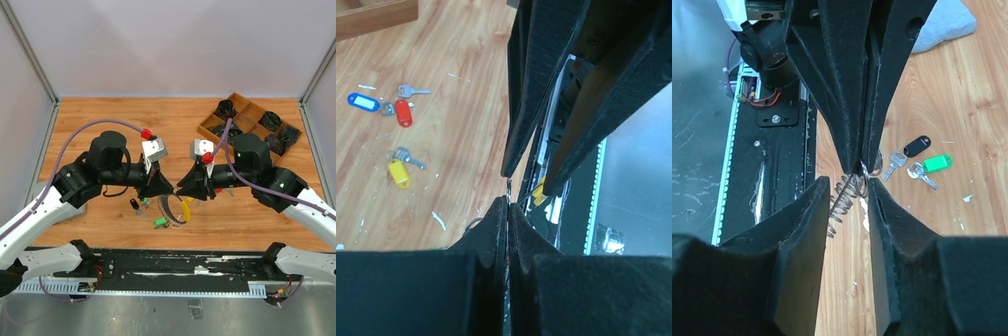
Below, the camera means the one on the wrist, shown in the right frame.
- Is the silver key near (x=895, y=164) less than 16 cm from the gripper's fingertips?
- No
